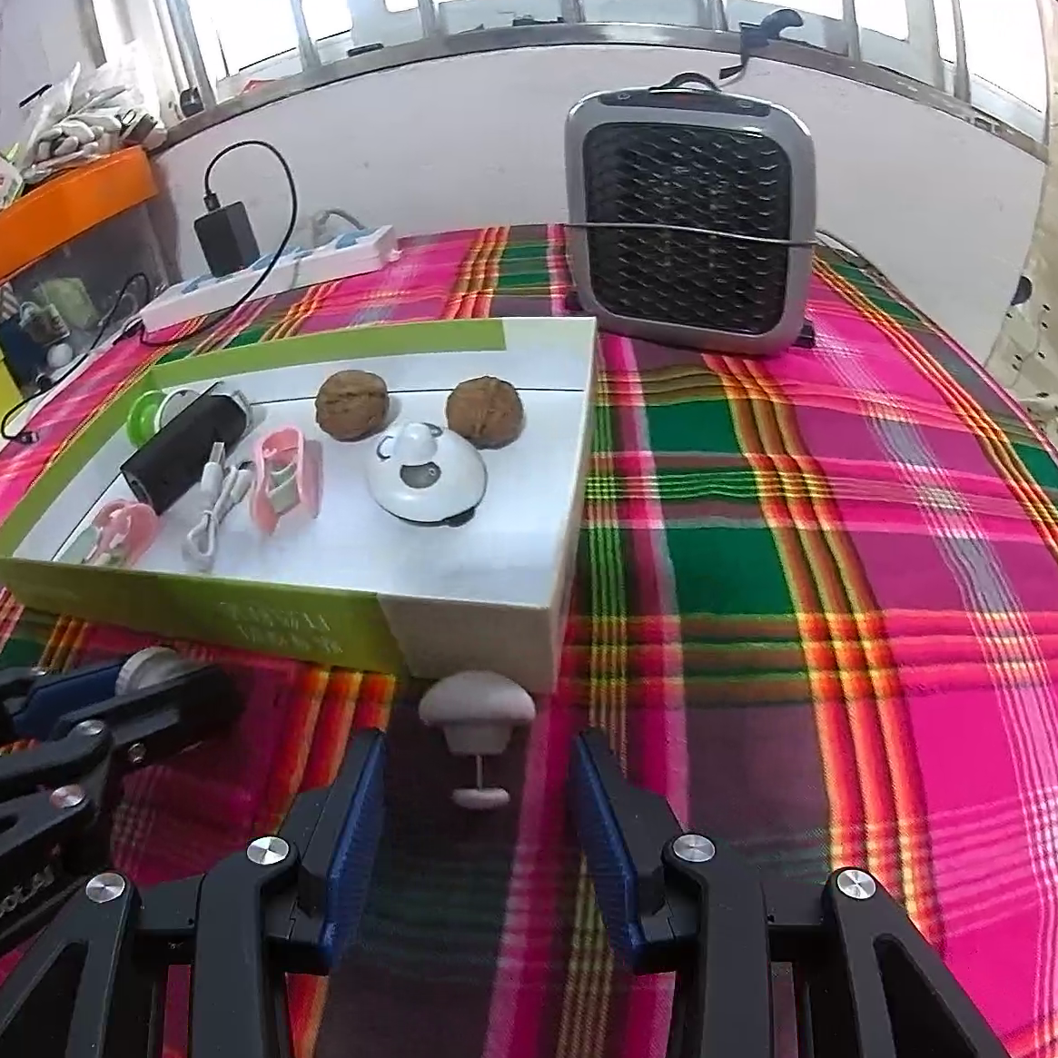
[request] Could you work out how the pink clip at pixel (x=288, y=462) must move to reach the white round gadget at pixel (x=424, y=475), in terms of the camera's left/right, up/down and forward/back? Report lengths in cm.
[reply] Right by 5.5cm, down by 1.3cm and back by 2.7cm.
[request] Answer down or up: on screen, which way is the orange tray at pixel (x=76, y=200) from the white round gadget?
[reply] Up.
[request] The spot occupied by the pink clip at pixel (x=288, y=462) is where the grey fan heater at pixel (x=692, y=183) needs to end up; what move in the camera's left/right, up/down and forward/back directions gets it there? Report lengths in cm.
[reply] Left by 16.3cm, down by 12.5cm and forward by 2.6cm.
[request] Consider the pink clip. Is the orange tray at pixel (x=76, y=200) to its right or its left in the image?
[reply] Left.
